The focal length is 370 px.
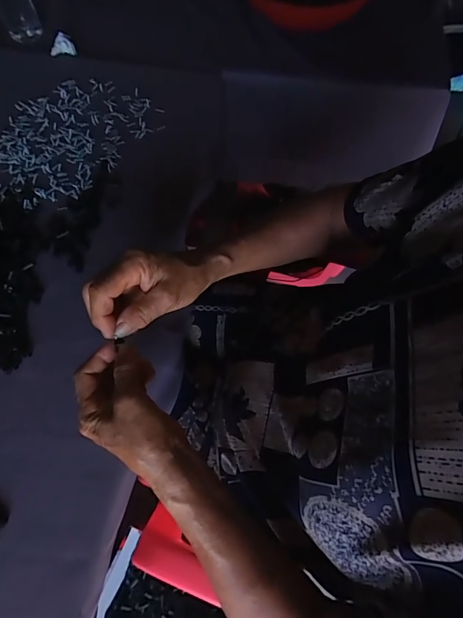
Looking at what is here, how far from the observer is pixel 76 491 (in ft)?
1.243

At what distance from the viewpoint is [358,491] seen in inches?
9.99

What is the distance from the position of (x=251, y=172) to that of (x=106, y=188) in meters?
0.402

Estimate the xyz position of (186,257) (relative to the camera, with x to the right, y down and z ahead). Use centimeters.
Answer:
(-4.2, -4.8, 33.5)

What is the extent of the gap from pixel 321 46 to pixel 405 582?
0.763 meters

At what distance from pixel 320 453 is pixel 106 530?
0.768 ft

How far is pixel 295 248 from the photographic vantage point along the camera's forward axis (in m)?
0.430

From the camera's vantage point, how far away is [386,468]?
23.8 cm

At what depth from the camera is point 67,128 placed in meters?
0.540

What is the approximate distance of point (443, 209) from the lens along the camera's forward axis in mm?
275

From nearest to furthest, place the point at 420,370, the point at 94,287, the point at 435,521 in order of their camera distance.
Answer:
the point at 435,521 → the point at 420,370 → the point at 94,287

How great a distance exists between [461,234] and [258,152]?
566 mm

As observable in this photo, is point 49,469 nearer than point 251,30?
Yes

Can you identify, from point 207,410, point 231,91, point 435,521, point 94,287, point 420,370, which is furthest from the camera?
point 231,91

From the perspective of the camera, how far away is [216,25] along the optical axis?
630 mm

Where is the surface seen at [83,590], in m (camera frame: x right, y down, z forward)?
(-0.136, 0.256, 0.346)

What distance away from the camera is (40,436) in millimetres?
391

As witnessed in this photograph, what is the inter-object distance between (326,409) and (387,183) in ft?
0.702

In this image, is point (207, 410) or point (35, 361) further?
point (207, 410)

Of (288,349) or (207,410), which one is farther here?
(207,410)

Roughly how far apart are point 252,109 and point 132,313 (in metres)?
0.490

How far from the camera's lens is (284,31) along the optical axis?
0.615 meters

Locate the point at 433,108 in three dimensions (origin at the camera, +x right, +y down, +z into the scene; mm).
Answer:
(343, -343, 628)
